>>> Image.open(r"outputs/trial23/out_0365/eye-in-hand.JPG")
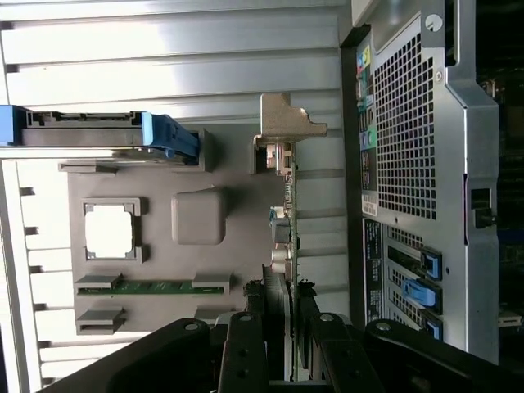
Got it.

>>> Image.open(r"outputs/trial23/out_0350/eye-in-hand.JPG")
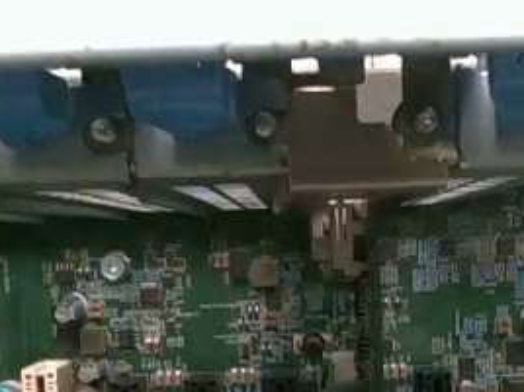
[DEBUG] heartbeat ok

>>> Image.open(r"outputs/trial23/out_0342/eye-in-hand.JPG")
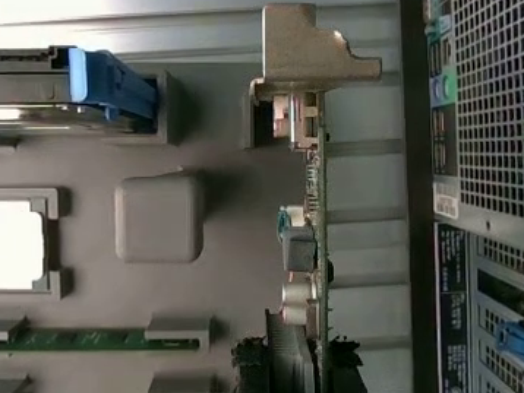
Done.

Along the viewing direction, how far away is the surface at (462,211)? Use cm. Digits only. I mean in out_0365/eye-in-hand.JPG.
16.0
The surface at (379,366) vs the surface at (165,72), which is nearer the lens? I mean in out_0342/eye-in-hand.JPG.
surface at (165,72)
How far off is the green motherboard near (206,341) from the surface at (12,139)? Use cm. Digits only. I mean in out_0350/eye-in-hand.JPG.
12.1
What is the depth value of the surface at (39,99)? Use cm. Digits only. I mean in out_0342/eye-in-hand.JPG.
18.3
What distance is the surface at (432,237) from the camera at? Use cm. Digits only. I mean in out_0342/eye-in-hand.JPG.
32.9
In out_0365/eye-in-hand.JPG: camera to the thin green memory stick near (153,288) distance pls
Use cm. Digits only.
30.7
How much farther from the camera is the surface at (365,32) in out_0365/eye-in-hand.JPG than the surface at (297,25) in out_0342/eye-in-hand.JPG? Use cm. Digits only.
14.5
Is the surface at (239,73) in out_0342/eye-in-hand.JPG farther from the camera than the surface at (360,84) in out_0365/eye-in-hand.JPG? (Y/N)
Y
